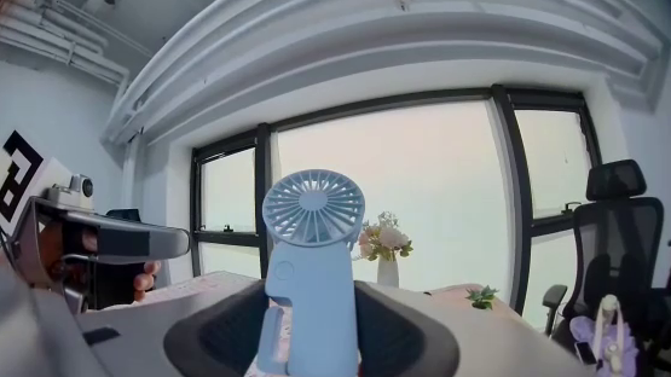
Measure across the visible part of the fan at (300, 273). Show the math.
Actual size ≈ 4.6 cm
Opposite edges: (267, 272), (352, 275)
Apparent size = √((352 − 267)² + (275 − 272)²) = 85 px
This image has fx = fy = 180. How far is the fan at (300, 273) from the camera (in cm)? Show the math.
Depth = focal length × actual size ÷ apparent size = 180 × 4.6 ÷ 85 = 9.7 cm
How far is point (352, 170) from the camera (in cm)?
116.5
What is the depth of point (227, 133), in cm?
148.1
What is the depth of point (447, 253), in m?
0.90
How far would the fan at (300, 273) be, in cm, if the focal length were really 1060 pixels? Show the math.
Depth = focal length × actual size ÷ apparent size = 1060 × 4.6 ÷ 85 = 57.4 cm
